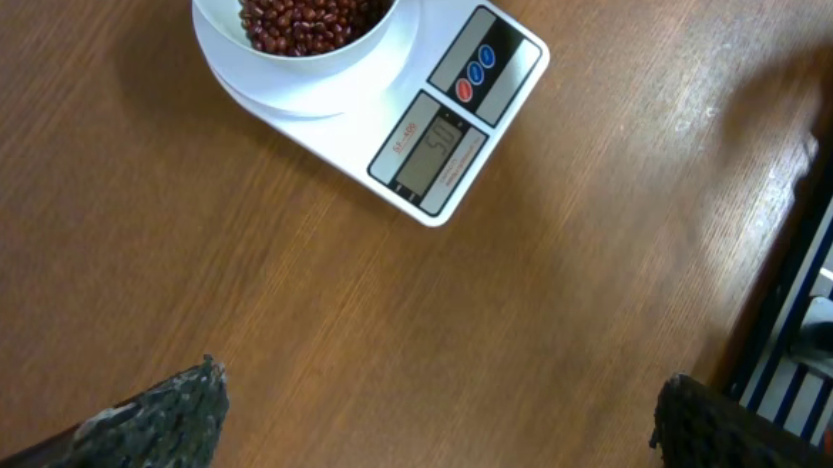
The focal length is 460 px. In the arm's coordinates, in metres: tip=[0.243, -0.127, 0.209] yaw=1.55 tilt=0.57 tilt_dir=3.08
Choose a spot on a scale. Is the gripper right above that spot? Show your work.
Scale: pixel (456, 133)
Spot straight below the gripper: (438, 320)
Error right in the picture ~ 0.011 m
Error up in the picture ~ 0.125 m
Picture right, in the arm's axes = (cos(yaw), sin(yaw)) = (cos(1.55), sin(1.55)) = (0.021, 1.000)
Picture up, in the arm's axes = (-sin(yaw), cos(yaw)) = (-1.000, 0.021)
Move = error right * picture right + error up * picture up = 0.011 * (0.021, 1.000) + 0.125 * (-1.000, 0.021) = (-0.125, 0.014) m
Goal = tip + move = (0.243, -0.127) + (-0.125, 0.014) = (0.118, -0.113) m
Distance to move = sqrt((-0.125)**2 + 0.014**2) = 0.126 m
Lined up (within 0.02 m)? 0.126 >= 0.02, so no
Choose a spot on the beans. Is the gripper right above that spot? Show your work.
Beans: pixel (313, 4)
Spot straight below the gripper: (438, 320)
Error right in the picture ~ -0.076 m
Error up in the picture ~ 0.188 m
Picture right, in the arm's axes = (cos(yaw), sin(yaw)) = (cos(1.55), sin(1.55)) = (0.021, 1.000)
Picture up, in the arm's axes = (-sin(yaw), cos(yaw)) = (-1.000, 0.021)
Move = error right * picture right + error up * picture up = -0.076 * (0.021, 1.000) + 0.188 * (-1.000, 0.021) = (-0.190, -0.072) m
Goal = tip + move = (0.243, -0.127) + (-0.190, -0.072) = (0.053, -0.199) m
Distance to move = sqrt((-0.190)**2 + (-0.072)**2) = 0.203 m
Lined up (within 0.02 m)? 0.203 >= 0.02, so no
